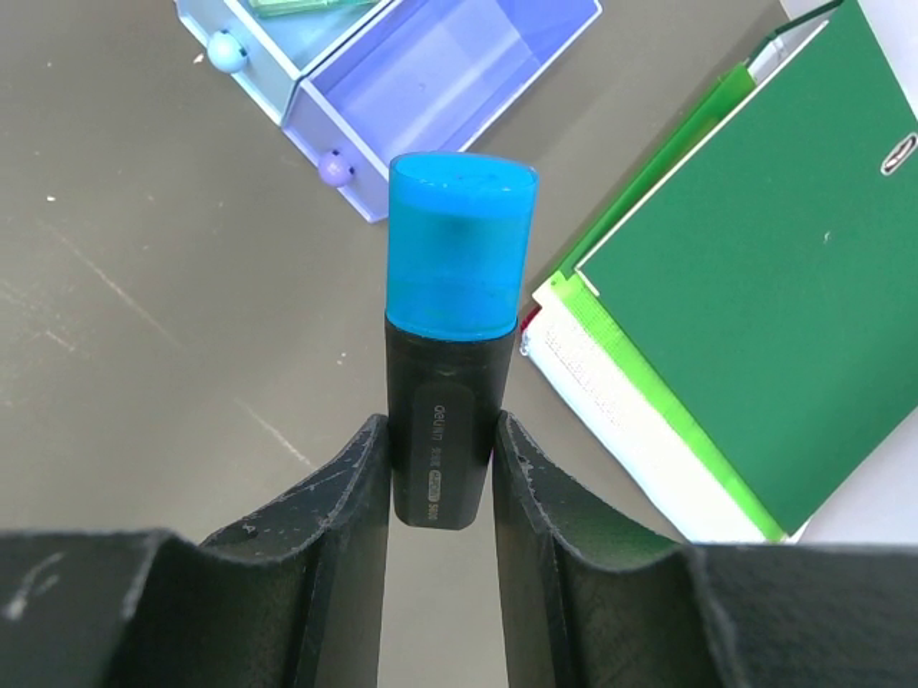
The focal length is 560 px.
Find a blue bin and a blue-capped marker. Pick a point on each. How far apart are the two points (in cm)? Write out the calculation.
Blue bin: pixel (425, 78), depth ~ 34.9 cm
Blue-capped marker: pixel (461, 207), depth ~ 9.6 cm
Difference in the image plane ~ 14.6 cm
Depth difference = 34.9 - 9.6 = 25.3 cm
Straight-line distance = sqrt(difference in the image plane**2 + depth difference**2) = sqrt(14.6**2 + 25.3**2) = 29.2 cm
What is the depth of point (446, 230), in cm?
9.9
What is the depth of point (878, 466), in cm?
49.4
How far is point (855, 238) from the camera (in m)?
0.43
